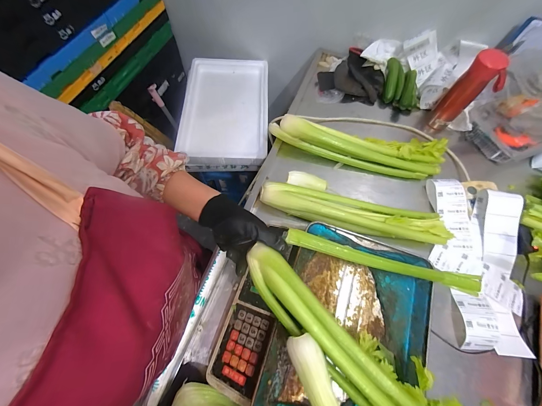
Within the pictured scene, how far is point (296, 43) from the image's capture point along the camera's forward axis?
1.139 metres

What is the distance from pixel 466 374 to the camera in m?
0.446

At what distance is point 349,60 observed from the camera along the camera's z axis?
2.416 ft

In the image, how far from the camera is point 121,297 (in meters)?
0.214

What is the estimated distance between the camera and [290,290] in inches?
13.83

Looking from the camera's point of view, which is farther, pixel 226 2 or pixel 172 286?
pixel 226 2

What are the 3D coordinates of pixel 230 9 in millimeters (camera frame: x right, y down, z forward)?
(-166, -783, 961)

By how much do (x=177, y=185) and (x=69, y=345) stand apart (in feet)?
0.782

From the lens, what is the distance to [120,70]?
0.795 meters

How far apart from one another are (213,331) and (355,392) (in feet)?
0.890

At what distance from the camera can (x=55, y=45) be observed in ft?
1.943

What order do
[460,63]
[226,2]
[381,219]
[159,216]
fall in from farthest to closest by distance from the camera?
[226,2] > [460,63] > [381,219] > [159,216]

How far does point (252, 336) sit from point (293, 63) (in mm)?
1301

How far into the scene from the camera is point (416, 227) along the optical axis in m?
0.535

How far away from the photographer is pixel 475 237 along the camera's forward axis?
0.532 meters

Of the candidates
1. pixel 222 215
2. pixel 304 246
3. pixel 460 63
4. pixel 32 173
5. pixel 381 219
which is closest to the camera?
pixel 32 173

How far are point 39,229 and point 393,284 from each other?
478mm

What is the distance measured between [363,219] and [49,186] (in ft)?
1.702

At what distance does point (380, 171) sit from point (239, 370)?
54.7 centimetres

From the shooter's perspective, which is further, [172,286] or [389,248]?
[389,248]

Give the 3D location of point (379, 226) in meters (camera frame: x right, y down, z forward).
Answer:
(0.241, 0.053, 0.531)

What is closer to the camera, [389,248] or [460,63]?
[389,248]

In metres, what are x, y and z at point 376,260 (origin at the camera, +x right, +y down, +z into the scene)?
(0.182, 0.100, 0.410)
